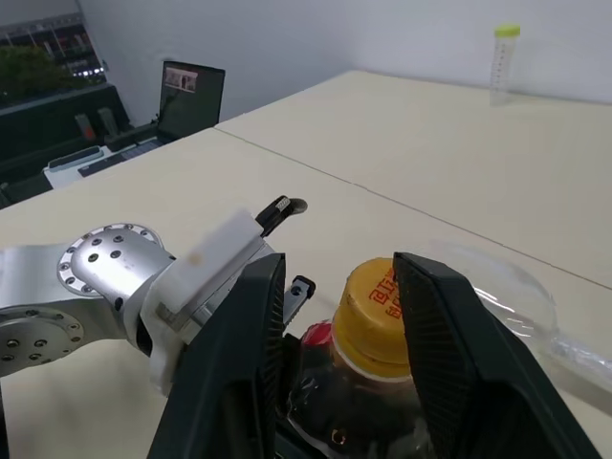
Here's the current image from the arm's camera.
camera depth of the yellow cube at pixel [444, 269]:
Not in frame
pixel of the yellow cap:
[379, 311]
